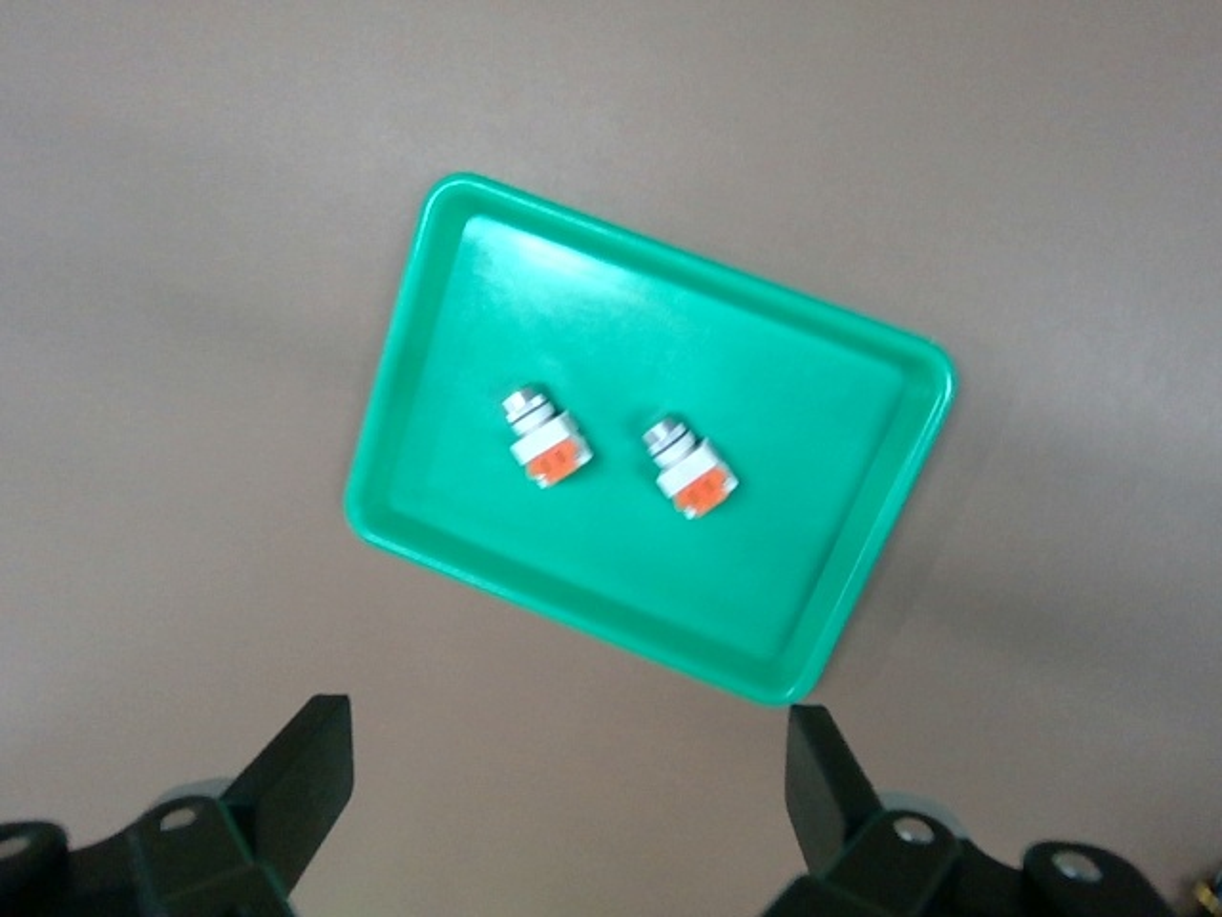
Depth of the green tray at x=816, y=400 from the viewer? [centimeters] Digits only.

46.3

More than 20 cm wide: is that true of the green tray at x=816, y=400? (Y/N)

Y.

